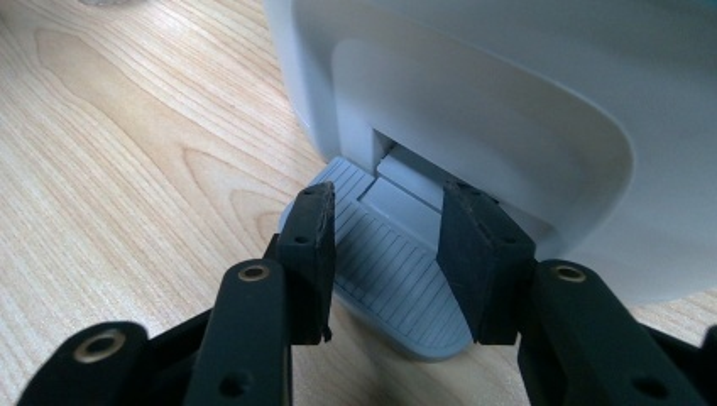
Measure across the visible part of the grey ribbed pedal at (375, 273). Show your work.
True span ≈ 2.5 cm
Opposite edges: (345, 300), (415, 239)
Span in pixels = √((415 − 345)² + (300 − 239)²) = 93 px
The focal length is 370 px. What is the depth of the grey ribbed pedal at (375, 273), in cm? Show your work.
Distance = focal length × true span ÷ span in pixels = 370 × 2.5 ÷ 93 = 9.9 cm
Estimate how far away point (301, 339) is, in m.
0.073
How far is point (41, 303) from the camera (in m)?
0.115
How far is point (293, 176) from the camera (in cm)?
13.9
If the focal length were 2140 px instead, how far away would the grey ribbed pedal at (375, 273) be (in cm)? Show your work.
Distance = focal length × true span ÷ span in pixels = 2140 × 2.5 ÷ 93 = 57.5 cm
